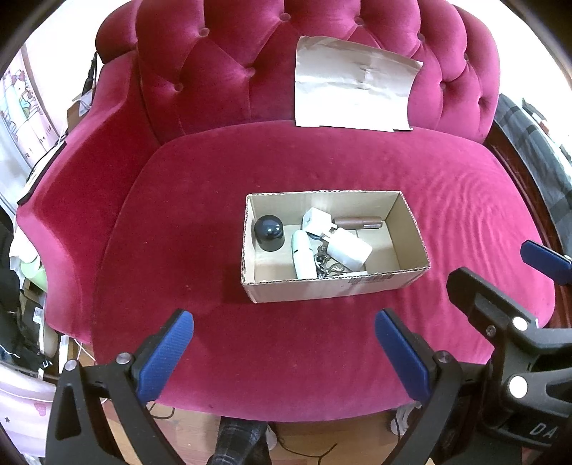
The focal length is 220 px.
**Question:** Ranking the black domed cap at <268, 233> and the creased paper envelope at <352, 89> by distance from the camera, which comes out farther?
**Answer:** the creased paper envelope

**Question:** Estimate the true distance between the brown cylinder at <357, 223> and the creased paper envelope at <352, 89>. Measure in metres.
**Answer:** 0.365 m

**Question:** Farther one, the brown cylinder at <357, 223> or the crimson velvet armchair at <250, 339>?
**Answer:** the brown cylinder

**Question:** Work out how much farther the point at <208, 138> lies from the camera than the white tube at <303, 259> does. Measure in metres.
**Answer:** 0.186 m

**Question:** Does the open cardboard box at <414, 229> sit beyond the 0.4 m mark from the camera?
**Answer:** no

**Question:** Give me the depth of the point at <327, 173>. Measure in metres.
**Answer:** 0.375 m

